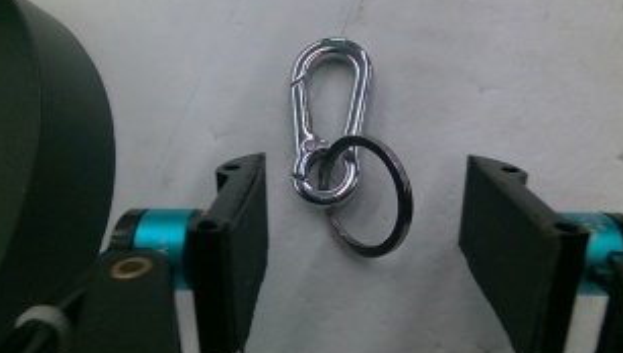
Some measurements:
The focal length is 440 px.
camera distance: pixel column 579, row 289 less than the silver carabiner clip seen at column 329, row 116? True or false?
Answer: true
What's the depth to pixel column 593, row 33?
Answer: From where the picture was taken, pixel column 593, row 33 is about 4.6 inches away.
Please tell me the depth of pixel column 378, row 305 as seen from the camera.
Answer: From the lens, pixel column 378, row 305 is about 4.4 inches away.
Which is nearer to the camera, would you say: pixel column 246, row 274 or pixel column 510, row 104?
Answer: Between pixel column 510, row 104 and pixel column 246, row 274, the nearer to the camera turns out to be pixel column 246, row 274.
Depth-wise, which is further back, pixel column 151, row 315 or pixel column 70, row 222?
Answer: Of pixel column 151, row 315 and pixel column 70, row 222, the one with the larger depth is pixel column 70, row 222.
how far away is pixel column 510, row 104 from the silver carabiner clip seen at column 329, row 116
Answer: Going straight from the silver carabiner clip seen at column 329, row 116 to pixel column 510, row 104 covers 2.0 inches.
